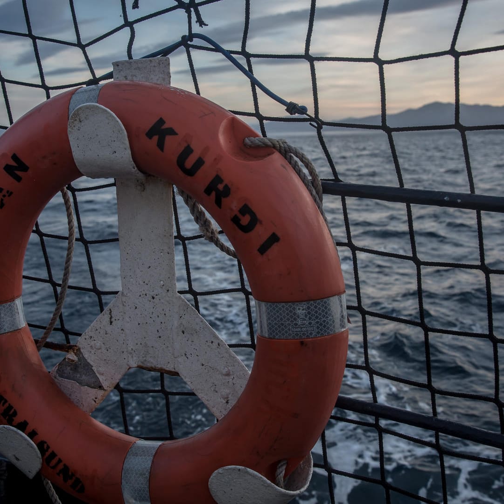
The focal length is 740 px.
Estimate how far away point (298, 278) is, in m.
1.172
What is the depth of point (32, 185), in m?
1.339
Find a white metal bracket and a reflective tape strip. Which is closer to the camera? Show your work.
White metal bracket: pixel (143, 276), depth ≈ 142.9 cm
Reflective tape strip: pixel (302, 318), depth ≈ 117.7 cm
Comparison: 117.7 < 142.9
Answer: reflective tape strip
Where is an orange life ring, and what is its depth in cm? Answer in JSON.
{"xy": [259, 247], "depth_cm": 117.8}
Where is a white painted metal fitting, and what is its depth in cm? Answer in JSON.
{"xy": [16, 448], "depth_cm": 138.8}
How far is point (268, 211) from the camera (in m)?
1.170
